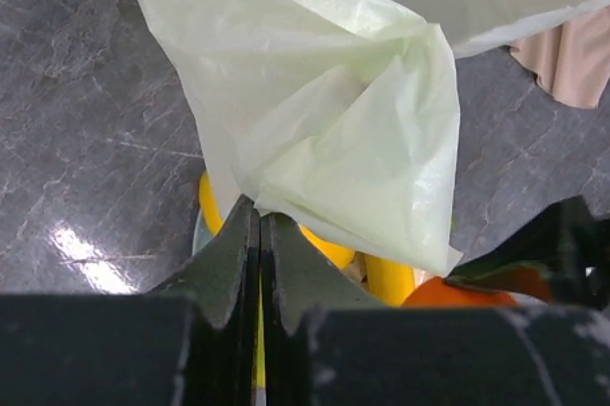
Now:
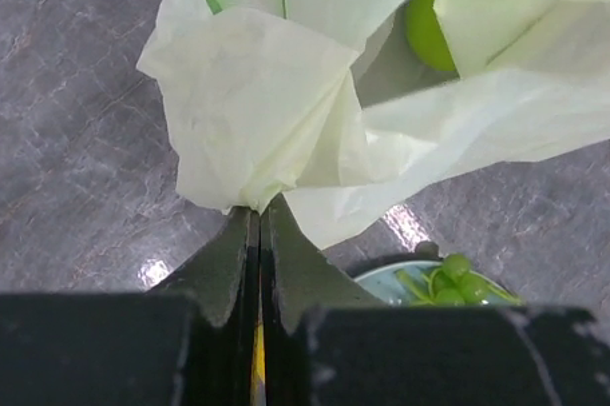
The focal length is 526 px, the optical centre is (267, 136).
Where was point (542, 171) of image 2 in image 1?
hidden
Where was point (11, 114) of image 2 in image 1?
out of view
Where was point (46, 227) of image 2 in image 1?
out of view
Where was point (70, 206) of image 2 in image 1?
out of view
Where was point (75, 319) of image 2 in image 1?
on the gripper
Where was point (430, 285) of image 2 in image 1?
hidden
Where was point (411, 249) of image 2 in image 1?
hidden
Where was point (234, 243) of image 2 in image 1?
on the gripper
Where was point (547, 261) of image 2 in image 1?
hidden
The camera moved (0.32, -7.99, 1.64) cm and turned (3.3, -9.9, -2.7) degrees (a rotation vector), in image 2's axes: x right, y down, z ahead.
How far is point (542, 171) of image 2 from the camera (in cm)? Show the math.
Match in image 1: hidden, so can't triangulate
Estimated depth ≈ 39.5 cm
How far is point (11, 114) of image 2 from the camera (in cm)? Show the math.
Match in image 1: out of view, so can't triangulate
Estimated depth ≈ 35.8 cm
